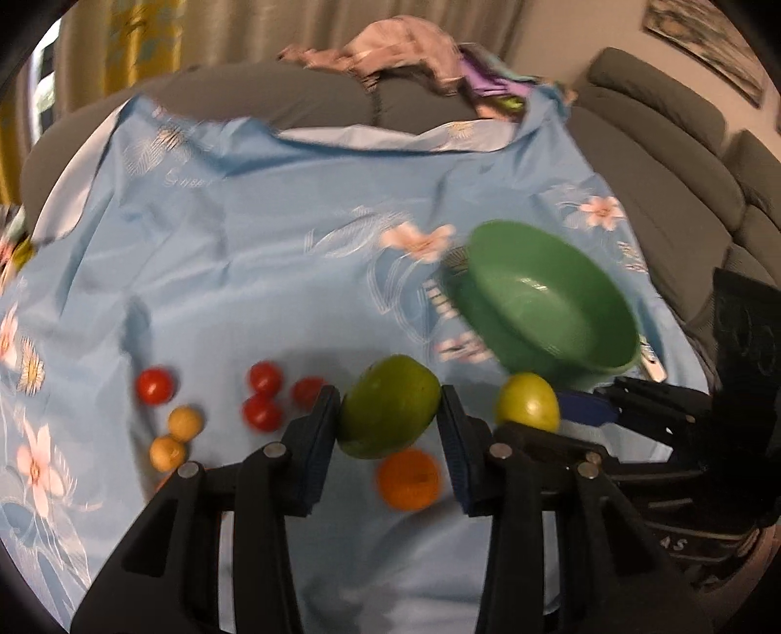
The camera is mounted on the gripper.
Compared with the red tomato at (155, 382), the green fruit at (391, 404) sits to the right in the photo.
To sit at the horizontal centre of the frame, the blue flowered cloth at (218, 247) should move right.
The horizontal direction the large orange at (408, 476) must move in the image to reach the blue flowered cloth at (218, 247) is left.
